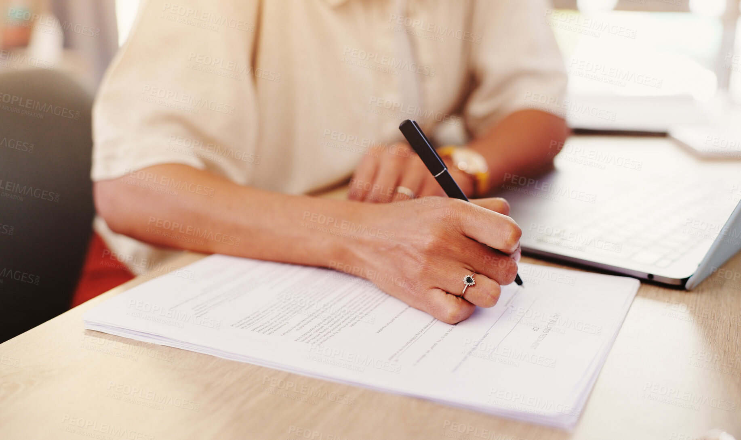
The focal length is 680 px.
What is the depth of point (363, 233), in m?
0.43
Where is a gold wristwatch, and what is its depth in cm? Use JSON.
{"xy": [468, 164], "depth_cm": 56.8}
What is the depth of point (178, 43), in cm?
52.1
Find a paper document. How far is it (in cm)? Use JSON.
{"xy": [390, 330], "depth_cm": 37.0}
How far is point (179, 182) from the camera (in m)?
0.49
